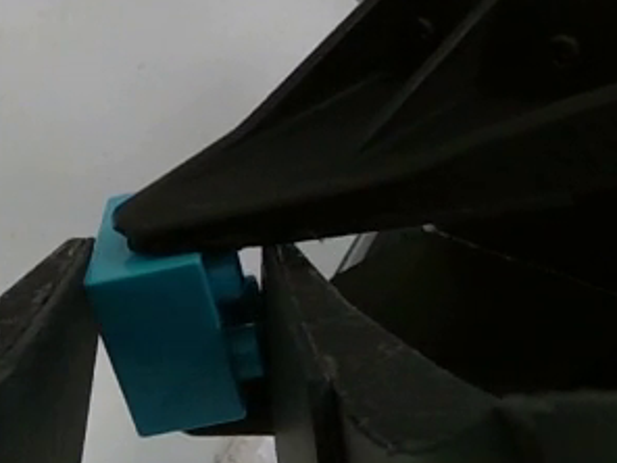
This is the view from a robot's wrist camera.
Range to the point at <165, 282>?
126 mm

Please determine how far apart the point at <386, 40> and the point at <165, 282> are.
69 mm

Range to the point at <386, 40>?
162 mm

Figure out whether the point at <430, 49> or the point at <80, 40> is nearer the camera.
the point at <430, 49>

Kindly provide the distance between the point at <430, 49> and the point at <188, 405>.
85 mm

